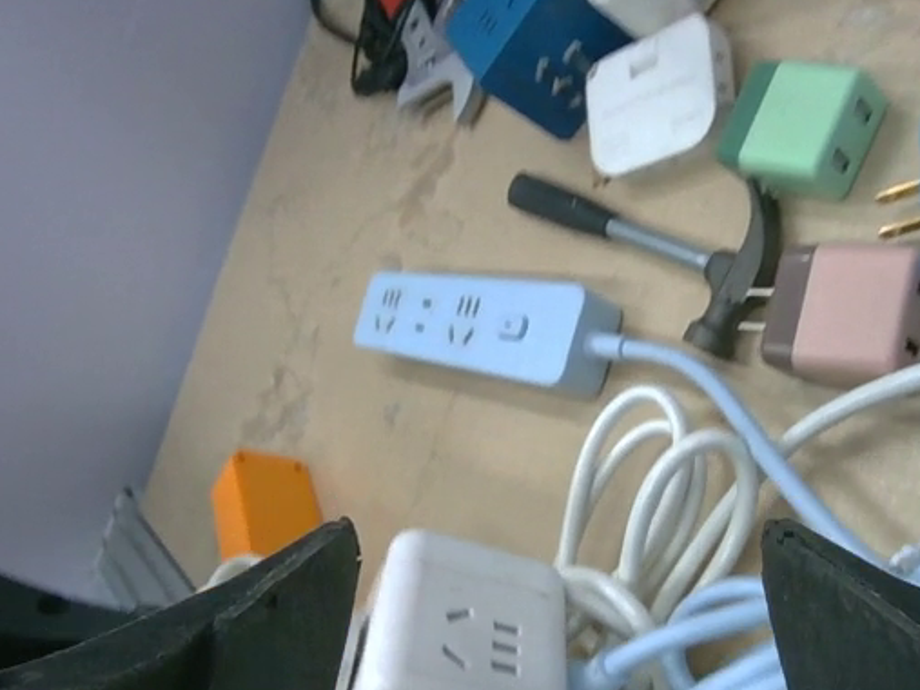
jaw tip to the white plug at column 665, row 82 distance (inches):
9
lateral correction for the power strip at column 499, row 327:
left
